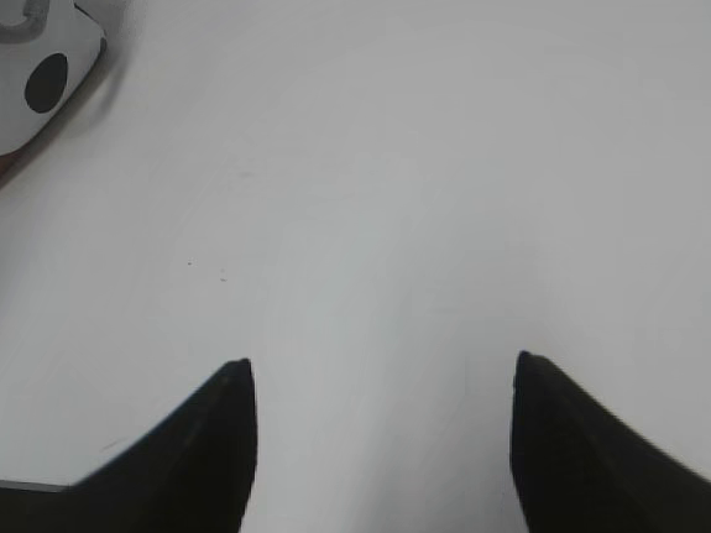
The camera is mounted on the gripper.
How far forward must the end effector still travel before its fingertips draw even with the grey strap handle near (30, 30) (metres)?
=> 0.35 metres from the fingertips.
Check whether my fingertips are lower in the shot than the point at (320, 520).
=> No.
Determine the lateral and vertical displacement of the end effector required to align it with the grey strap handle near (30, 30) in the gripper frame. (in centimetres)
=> Move the gripper 23 centimetres to the left and 5 centimetres up.
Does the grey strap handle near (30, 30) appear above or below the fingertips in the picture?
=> In the picture, the grey strap handle near (30, 30) is above the fingertips.
